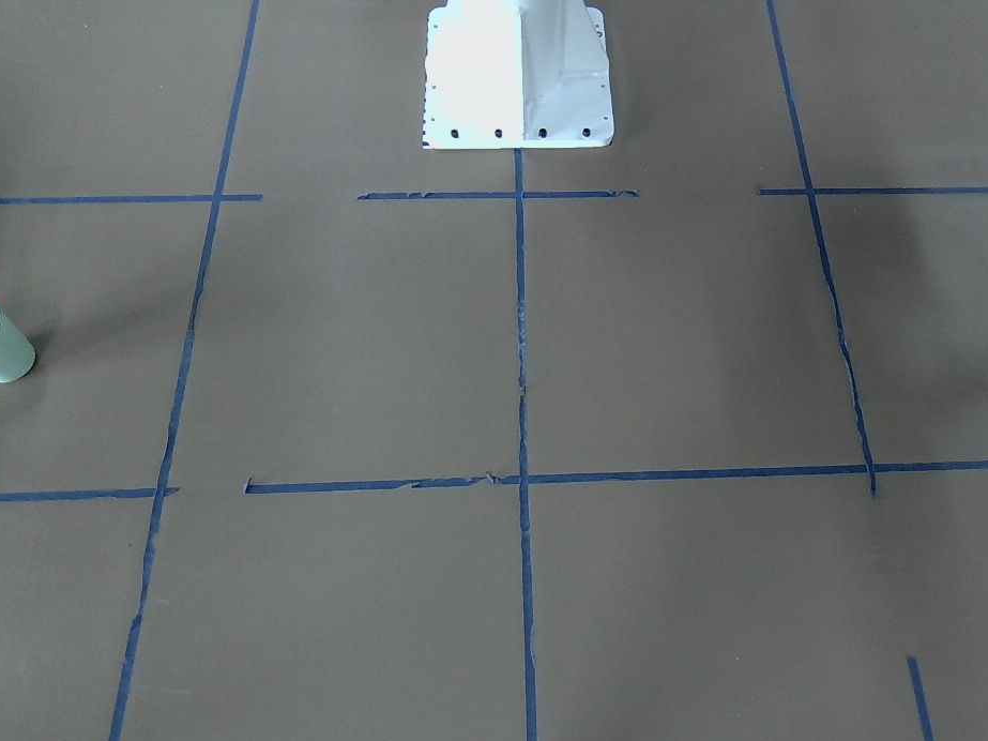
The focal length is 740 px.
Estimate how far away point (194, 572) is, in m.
0.78
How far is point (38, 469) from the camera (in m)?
0.82
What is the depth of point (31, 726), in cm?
71.7
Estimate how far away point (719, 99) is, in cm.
108.3
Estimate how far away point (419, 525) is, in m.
0.81
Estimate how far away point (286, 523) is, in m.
0.81
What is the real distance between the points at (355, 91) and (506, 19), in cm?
27.5
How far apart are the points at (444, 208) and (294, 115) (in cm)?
26.4
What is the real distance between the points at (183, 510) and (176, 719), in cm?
21.0
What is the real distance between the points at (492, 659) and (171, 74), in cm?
92.7
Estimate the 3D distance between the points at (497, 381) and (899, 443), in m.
0.48
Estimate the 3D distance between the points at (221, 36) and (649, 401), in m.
0.83
